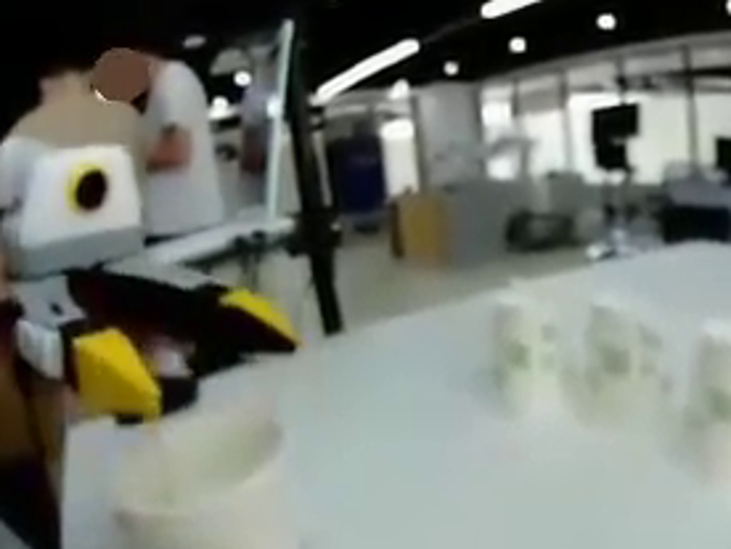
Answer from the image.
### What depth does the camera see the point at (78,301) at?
28.8 centimeters

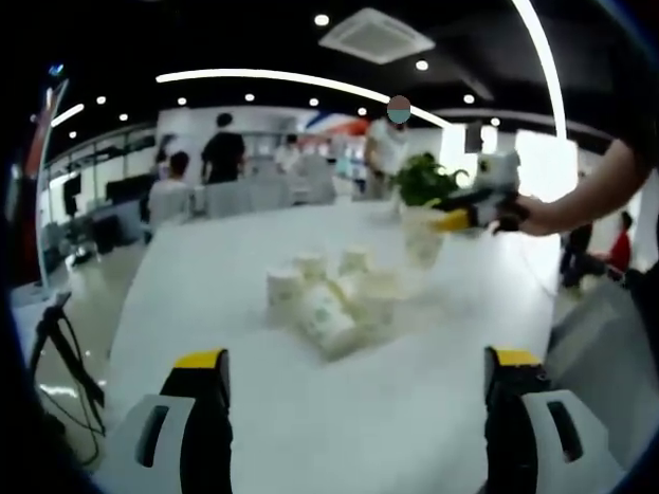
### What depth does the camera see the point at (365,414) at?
18.6 centimeters

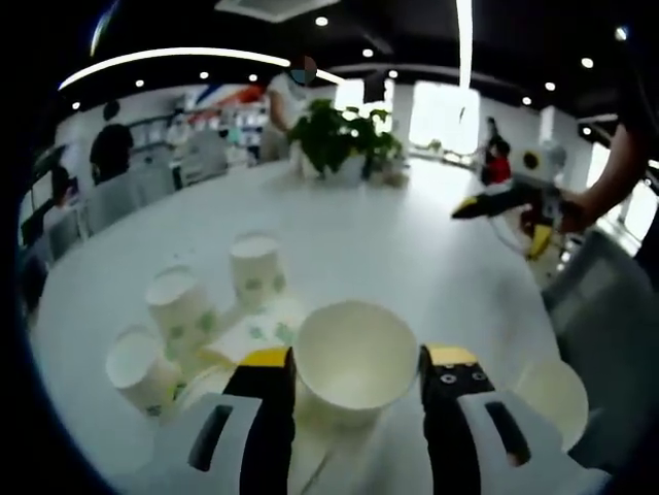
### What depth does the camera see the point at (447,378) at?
7.3 centimeters

